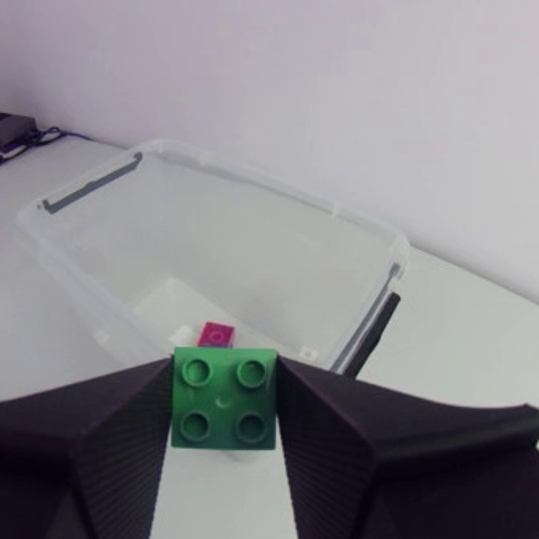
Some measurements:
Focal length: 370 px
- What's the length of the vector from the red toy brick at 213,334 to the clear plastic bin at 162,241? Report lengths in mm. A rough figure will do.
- 133 mm
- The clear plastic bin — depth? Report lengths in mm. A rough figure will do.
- 433 mm
